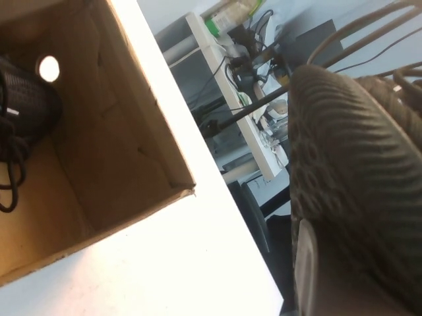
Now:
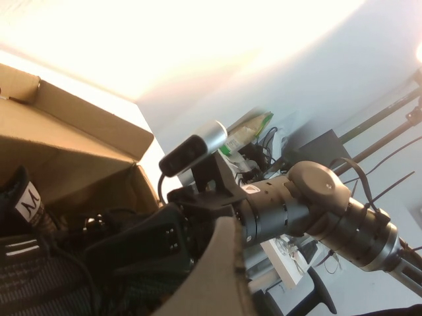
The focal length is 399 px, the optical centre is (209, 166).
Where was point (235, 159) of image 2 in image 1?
[224, 42]
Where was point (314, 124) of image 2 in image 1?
[313, 13]
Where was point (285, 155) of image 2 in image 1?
[277, 46]
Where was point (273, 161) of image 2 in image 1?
[264, 48]
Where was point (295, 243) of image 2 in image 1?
[277, 136]
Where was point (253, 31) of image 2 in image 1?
out of view
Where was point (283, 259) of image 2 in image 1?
[264, 151]
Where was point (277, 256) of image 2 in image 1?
[258, 147]
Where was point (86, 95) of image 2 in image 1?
out of view
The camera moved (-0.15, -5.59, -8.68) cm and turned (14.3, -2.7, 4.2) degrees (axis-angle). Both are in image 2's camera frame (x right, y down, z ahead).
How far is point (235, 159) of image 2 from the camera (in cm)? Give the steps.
Same point in image 1: (224, 42)
Lens distortion: small
Corrected for the turn = (224, 42) rotated by (-14.3, 2.7, -4.2) degrees = (237, 144)
Shift in y = 144 - 159 = -15 px
Pixels from centre = 144 - 166 = -22 px
Depth = (focal length · move down - pixels from centre · move ahead) / shift = (399 · (-5.59) - (-22) · (-8.68)) / (-15) = (-2230.41 - 190.96) / (-15) = -2421.37 / (-15) = 161.4 cm
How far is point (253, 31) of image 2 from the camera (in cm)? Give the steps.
Same point in image 1: out of view, so can't triangulate
Depth by eye ≈ 100.4 cm
